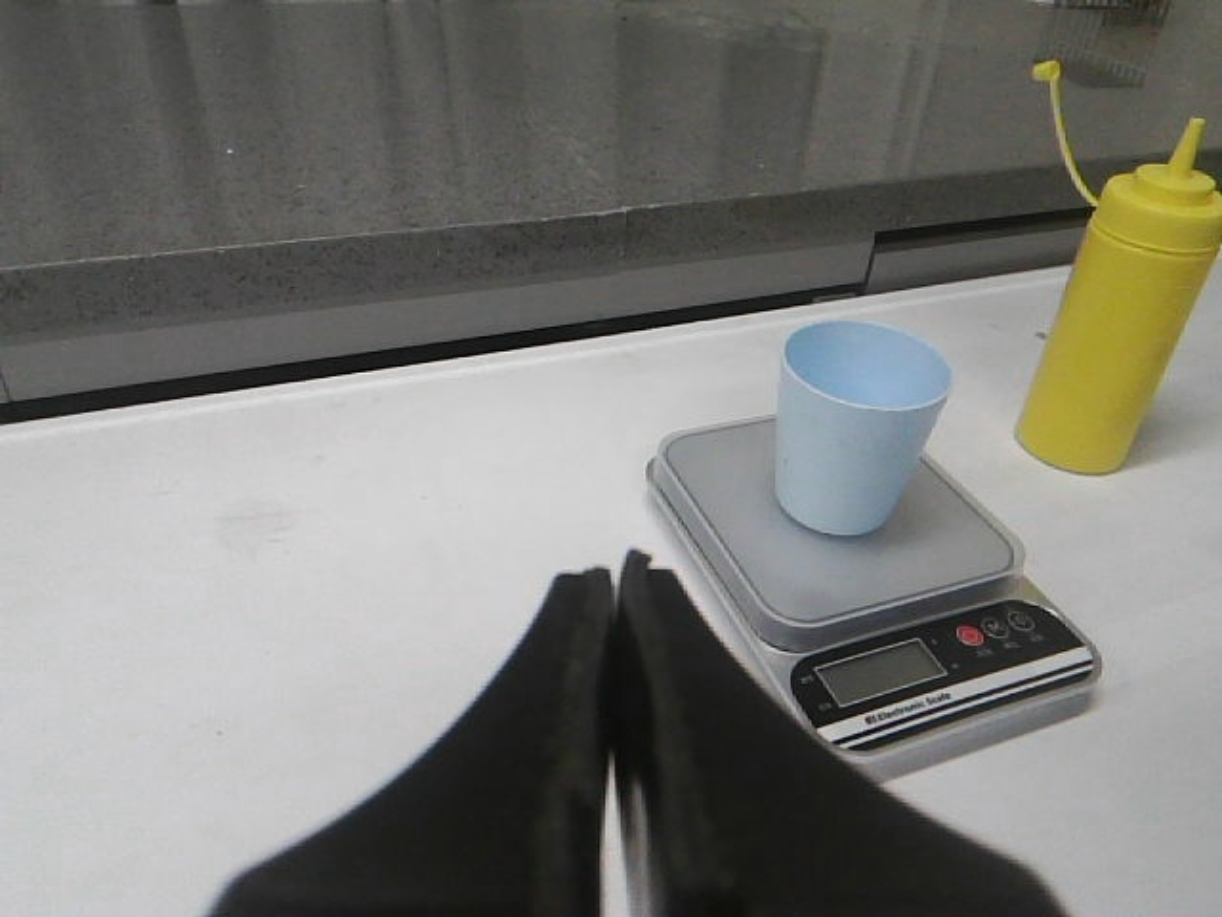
Suppose the picture is reflected across a vertical line. Would the cup then sit to the left or right of the bottle @ (1148, 253)?
Answer:
right
Would a gripper entering from the right border of the photo reach the cup sooner than one entering from the left border?
Answer:
yes
Which half of the photo could you skip when looking for the bottle @ (1148, 253), left or right?
Answer:
left
Which way should the scale @ (905, 639) slide to reach the nearer side edge of the photo, right or left?
Answer:
right
